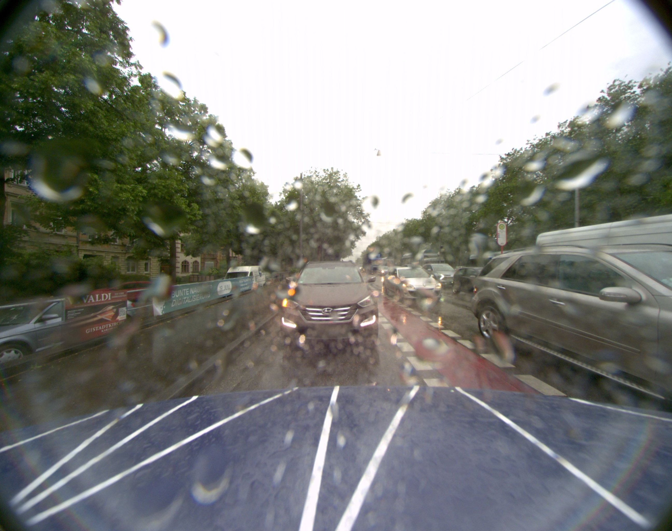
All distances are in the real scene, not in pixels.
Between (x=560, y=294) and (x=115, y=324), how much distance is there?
25.4 ft

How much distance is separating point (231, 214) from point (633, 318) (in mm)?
23929

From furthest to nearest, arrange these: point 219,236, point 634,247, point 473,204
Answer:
point 473,204, point 219,236, point 634,247

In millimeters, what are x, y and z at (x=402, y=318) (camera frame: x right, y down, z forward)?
(2002, 1552, 7245)

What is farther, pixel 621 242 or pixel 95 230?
pixel 95 230

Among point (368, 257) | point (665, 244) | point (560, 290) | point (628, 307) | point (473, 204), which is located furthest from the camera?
point (473, 204)

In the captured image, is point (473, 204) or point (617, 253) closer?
point (617, 253)

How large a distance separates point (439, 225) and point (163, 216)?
55.3 metres

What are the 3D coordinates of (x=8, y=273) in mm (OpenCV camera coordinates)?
(-12133, 207, 8697)

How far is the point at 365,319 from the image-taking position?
4077 mm

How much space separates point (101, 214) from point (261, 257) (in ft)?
103

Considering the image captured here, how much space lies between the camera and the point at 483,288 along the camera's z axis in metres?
4.76

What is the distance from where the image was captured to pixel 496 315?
4.31 meters

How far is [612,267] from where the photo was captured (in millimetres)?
2710

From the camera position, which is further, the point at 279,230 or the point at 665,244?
the point at 279,230

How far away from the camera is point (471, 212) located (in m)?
54.4

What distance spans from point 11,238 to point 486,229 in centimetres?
5703

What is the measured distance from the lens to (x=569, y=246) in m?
6.14

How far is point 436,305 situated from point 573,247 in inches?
169

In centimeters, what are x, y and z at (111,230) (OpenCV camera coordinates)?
(-857, -143, 893)

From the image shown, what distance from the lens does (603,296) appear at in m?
2.56

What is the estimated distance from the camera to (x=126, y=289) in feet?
52.6

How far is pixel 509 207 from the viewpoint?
37504 millimetres
